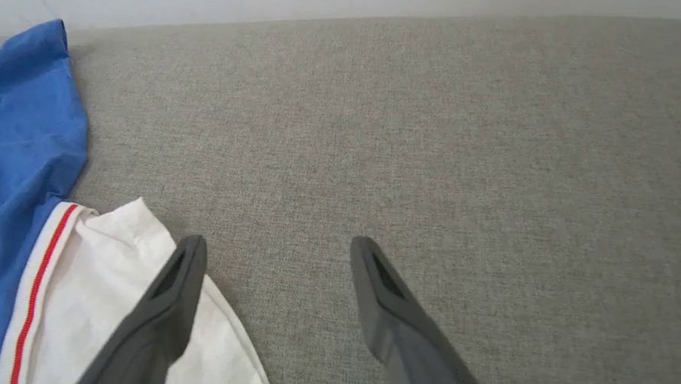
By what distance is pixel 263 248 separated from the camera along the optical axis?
0.196 meters

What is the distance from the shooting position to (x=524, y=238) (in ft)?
0.665

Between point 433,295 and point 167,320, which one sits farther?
point 433,295

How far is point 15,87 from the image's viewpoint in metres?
0.278

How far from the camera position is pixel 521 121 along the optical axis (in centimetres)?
25.7

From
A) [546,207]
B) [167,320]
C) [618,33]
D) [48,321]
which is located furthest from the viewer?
[618,33]

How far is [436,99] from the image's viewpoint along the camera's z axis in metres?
0.270

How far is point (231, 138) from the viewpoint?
0.808ft

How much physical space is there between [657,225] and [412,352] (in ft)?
0.639

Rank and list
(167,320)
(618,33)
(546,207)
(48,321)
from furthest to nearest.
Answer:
1. (618,33)
2. (546,207)
3. (48,321)
4. (167,320)

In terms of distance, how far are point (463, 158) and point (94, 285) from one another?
21.4 centimetres

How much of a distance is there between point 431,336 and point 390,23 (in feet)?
1.090

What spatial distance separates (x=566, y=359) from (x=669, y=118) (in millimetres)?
186

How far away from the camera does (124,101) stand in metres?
0.275

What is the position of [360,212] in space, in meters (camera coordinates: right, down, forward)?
(0.010, 0.011, 0.210)

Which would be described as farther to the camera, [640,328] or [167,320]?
[640,328]

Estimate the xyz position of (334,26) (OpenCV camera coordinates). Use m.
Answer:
(-0.007, -0.153, 0.358)

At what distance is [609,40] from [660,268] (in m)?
0.211

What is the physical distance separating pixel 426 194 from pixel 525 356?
8.9 cm

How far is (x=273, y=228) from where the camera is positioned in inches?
8.01

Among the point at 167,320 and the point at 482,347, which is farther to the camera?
the point at 482,347

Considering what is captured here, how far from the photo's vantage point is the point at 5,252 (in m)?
0.183

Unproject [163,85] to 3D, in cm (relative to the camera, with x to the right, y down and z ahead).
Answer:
(-14.2, -8.6, 28.8)
